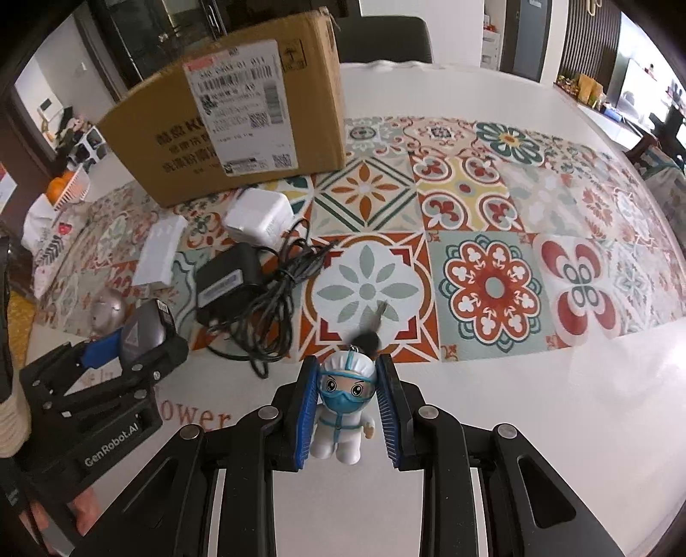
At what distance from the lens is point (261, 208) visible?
0.188 m

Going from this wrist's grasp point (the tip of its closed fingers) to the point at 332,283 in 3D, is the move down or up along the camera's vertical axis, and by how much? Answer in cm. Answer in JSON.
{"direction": "up", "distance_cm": 4.4}

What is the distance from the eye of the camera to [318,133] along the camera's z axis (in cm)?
18.8

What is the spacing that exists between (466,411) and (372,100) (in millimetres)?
391

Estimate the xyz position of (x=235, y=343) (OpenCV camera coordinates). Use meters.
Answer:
(-0.079, 0.034, 0.175)

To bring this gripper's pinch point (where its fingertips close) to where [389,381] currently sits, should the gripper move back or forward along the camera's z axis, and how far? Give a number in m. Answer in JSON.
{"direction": "back", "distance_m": 0.035}

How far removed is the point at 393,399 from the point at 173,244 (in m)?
0.236

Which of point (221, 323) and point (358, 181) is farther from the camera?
point (358, 181)

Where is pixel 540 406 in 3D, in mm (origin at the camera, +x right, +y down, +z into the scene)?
(128, 74, 128)

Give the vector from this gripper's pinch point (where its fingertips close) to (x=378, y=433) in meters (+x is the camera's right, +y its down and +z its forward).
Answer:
(0.018, 0.045, 0.011)

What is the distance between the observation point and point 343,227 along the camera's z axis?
20.5cm

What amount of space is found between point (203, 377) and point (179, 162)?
200 mm

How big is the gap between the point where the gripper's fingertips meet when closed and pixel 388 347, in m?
0.041

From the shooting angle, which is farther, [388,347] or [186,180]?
[186,180]

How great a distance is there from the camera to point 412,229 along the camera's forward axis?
0.196m

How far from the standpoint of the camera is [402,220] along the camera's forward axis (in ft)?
0.658

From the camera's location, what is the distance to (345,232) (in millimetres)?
202

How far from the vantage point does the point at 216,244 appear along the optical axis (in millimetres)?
217

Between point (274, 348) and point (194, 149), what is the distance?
0.631 ft

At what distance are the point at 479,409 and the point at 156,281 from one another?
271mm

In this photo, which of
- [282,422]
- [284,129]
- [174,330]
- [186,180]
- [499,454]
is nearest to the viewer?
[499,454]

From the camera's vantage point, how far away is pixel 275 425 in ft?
0.238

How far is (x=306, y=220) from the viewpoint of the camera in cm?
21.3

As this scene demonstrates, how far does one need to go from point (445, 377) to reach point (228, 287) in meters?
0.146

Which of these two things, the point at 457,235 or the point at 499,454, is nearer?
the point at 499,454

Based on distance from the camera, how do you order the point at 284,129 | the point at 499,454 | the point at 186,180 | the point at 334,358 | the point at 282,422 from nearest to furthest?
the point at 499,454, the point at 282,422, the point at 334,358, the point at 284,129, the point at 186,180

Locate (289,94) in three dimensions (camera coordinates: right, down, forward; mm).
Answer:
(-43, -148, 151)
